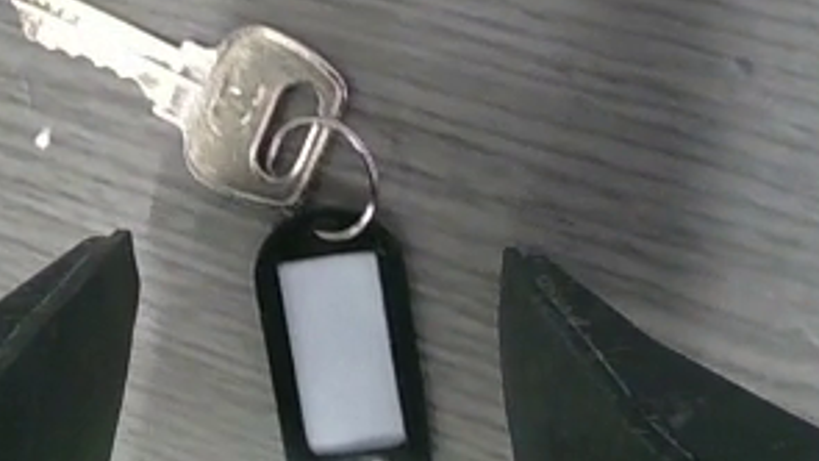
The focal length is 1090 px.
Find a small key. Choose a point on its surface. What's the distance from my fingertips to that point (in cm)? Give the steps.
Where the fingertips would meet: at (311, 280), depth ≈ 14.9 cm
Small key: at (220, 93), depth ≈ 15.6 cm
Ahead = object depth − fingertip depth = 15.6 − 14.9 = 0.7 cm
Right of the fingertips ≈ -1.3 cm
Down from the fingertips ≈ -2.6 cm
Straight-line distance = √(ahead² + right² + down²) = √(0.7² + (-1.3)² + (-2.6)²) = 3.0 cm
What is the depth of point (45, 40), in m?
0.163
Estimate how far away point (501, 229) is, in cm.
15.1
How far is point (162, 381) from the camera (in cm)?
17.0
